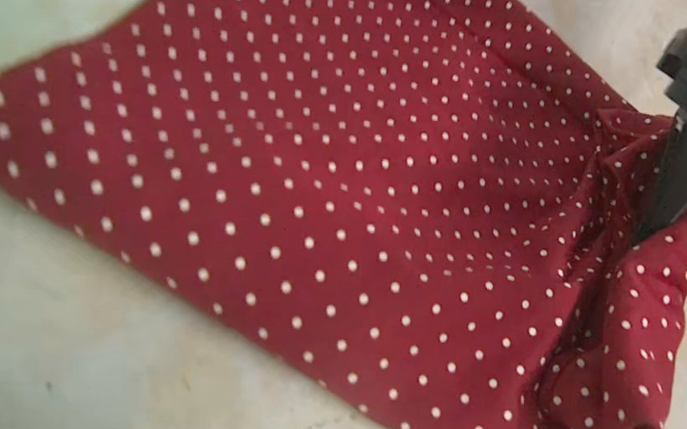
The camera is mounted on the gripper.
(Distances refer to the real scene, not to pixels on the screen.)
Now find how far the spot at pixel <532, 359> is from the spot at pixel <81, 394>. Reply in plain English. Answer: Straight-line distance, the spot at pixel <81, 394> to the spot at pixel <532, 359>: 15.5 centimetres.
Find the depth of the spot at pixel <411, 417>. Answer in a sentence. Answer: The camera sees the spot at pixel <411, 417> at a depth of 21.4 centimetres.
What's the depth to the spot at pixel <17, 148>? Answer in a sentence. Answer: Seen from the camera, the spot at pixel <17, 148> lies at a depth of 22.3 centimetres.
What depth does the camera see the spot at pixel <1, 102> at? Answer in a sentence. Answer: By my estimate, the spot at pixel <1, 102> is 22.7 centimetres from the camera.
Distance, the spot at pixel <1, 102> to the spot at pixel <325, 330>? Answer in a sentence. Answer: The segment joining the spot at pixel <1, 102> and the spot at pixel <325, 330> has a length of 13.6 centimetres.
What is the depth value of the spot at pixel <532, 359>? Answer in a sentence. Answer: Seen from the camera, the spot at pixel <532, 359> lies at a depth of 22.3 centimetres.
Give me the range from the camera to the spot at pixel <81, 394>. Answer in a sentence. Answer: The spot at pixel <81, 394> appears at a camera distance of 20.3 centimetres.
